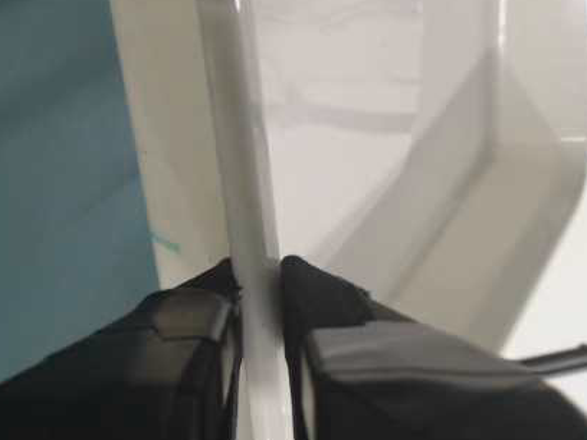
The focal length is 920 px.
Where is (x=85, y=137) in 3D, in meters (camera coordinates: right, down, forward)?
(-0.120, -0.048, 0.528)

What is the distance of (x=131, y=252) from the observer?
1.939ft

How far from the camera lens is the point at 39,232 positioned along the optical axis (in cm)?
51.1

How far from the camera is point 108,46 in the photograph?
1.751 feet

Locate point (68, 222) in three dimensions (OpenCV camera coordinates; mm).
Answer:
(-131, 1, 530)

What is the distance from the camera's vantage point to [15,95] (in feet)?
1.585

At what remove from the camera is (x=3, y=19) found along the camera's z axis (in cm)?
46.5

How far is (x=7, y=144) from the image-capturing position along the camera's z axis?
477 mm

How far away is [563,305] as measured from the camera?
57.57 inches

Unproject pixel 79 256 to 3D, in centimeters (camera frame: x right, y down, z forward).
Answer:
(-12.8, 2.2, 54.5)

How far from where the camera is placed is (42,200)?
507 millimetres

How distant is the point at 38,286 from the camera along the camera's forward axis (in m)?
0.517
